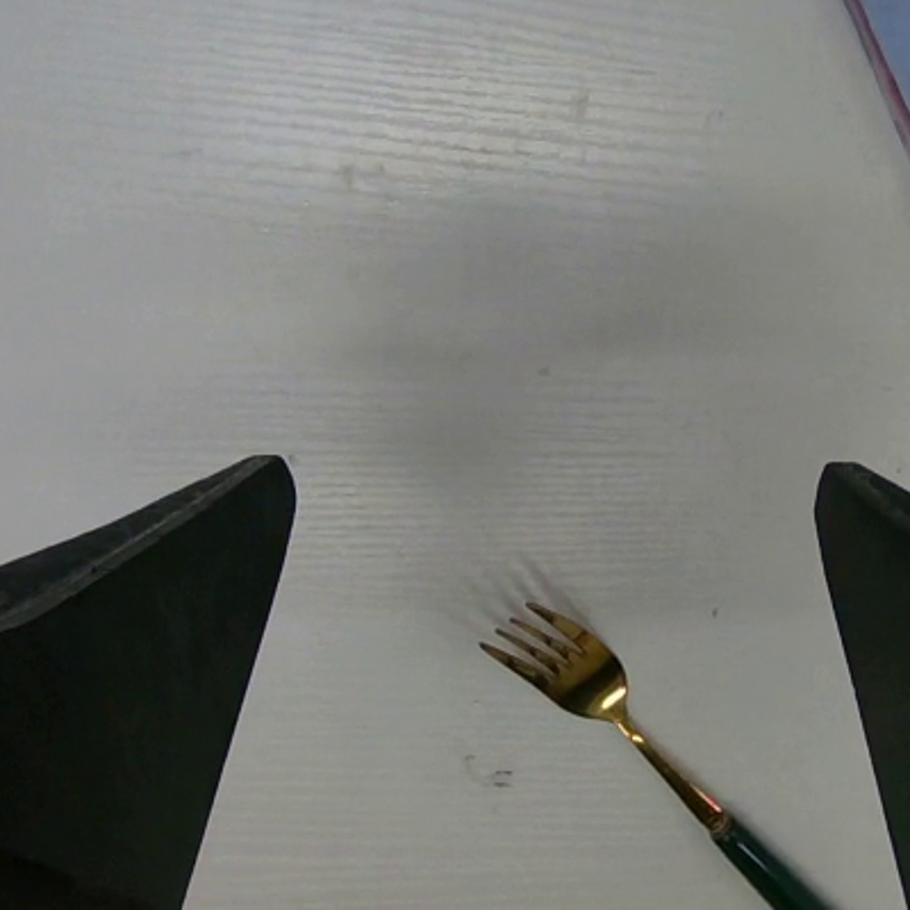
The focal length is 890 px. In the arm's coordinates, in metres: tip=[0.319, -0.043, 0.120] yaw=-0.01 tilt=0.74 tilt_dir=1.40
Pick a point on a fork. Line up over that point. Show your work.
Fork: at (563, 660)
Going straight down, the gripper lands at: (516, 382)
Gap right in the image ≈ 0.014 m
Gap up in the image ≈ -0.087 m
Image right, in the arm's axes = (cos(yaw), sin(yaw)) = (cos(-0.01), sin(-0.01)) = (1.000, -0.010)
Image up, in the arm's axes = (-sin(yaw), cos(yaw)) = (0.010, 1.000)
Move = gap right × image right + gap up × image up = 0.014 × (1.000, -0.010) + (-0.087) × (0.010, 1.000) = (0.013, -0.087) m
Target = tip + move = (0.319, -0.043) + (0.013, -0.087) = (0.332, -0.130) m
Distance to move = √(0.013² + (-0.087)²) = 0.088 m
Already lined up (within 0.02 m)? 0.088 ≥ 0.02, so no
